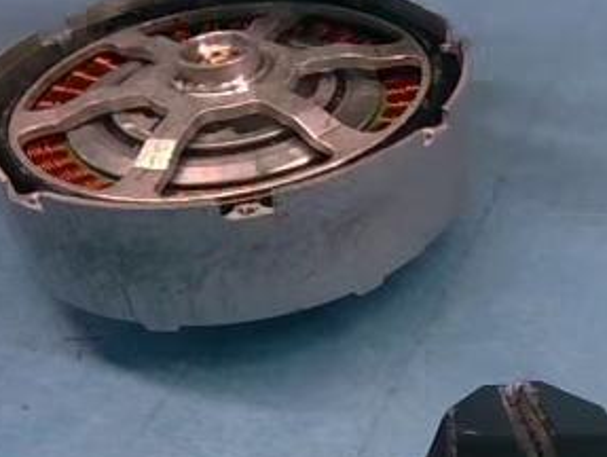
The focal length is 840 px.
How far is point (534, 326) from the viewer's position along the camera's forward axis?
0.154 meters

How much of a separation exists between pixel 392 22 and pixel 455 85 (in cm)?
3.0

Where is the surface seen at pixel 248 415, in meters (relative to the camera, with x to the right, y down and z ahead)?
(-0.010, 0.034, 0.149)

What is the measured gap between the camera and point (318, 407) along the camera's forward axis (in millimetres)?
149

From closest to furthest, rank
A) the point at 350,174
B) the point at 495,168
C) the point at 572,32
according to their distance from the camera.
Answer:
the point at 350,174, the point at 495,168, the point at 572,32

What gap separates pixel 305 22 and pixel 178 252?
76 mm

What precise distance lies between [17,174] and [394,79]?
0.073 m

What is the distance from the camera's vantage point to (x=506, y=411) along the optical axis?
0.085 metres

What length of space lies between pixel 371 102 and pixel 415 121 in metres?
0.013

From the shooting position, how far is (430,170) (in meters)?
0.150

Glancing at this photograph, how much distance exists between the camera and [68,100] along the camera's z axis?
0.177 metres

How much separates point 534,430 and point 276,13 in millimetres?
135

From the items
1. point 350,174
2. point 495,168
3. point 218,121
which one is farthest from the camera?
point 495,168

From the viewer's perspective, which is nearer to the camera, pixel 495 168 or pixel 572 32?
pixel 495 168

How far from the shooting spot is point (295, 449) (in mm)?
143

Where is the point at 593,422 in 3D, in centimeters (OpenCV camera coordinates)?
(2.9, 1.9, 8.0)

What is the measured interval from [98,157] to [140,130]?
1.0 cm

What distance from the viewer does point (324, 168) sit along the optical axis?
0.143 meters

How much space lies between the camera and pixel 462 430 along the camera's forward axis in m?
0.080

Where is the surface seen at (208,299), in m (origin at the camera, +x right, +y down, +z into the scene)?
(-0.016, 0.012, 0.144)

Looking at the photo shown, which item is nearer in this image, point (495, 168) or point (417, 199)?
point (417, 199)

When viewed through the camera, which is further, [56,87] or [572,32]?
[572,32]

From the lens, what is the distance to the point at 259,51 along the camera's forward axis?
17.7 centimetres
